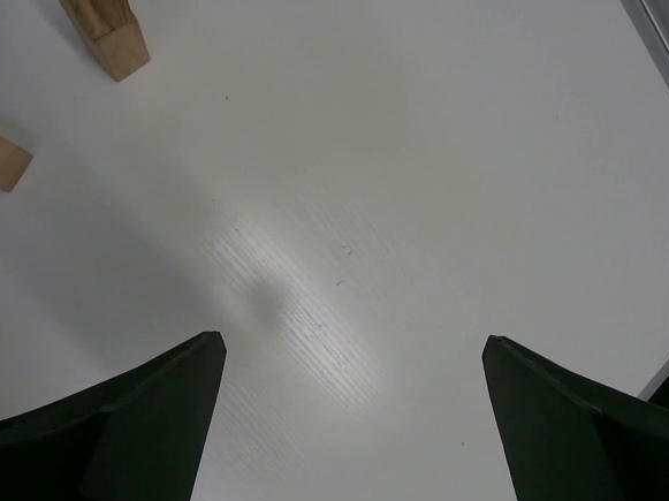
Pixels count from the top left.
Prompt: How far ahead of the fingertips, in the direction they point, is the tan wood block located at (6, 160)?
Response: 6.3 inches forward.

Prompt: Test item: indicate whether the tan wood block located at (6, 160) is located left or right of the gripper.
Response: It's left for the tan wood block located at (6, 160).

